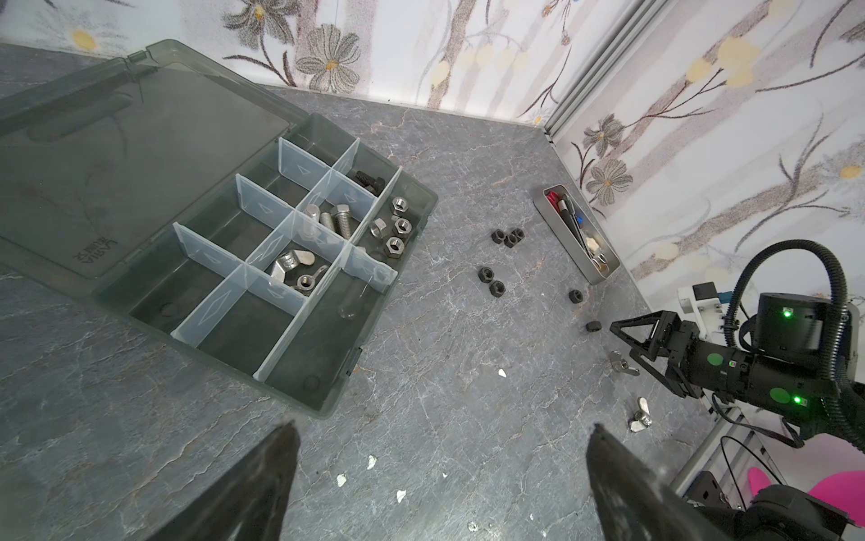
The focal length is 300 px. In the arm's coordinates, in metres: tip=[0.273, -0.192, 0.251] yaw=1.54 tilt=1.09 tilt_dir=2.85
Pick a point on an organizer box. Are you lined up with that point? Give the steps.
Organizer box: pixel (234, 328)
Spot straight below the gripper: (322, 463)
Offset right in the image ≈ -0.102 m
Offset up in the image ≈ 0.103 m
Image right, in the arm's axes = (cos(yaw), sin(yaw)) = (cos(1.54), sin(1.54)) = (0.031, 1.000)
Image up, in the arm's axes = (-sin(yaw), cos(yaw)) = (-1.000, 0.031)
Move = offset right * image right + offset up * image up = -0.102 * (0.031, 1.000) + 0.103 * (-1.000, 0.031) = (-0.106, -0.099) m
Target = tip + move = (0.273, -0.192) + (-0.106, -0.099) = (0.167, -0.291) m
Length of the move = sqrt((-0.106)^2 + (-0.099)^2) = 0.145 m
Lined up (within 0.02 m)? 0.145 >= 0.02, so no
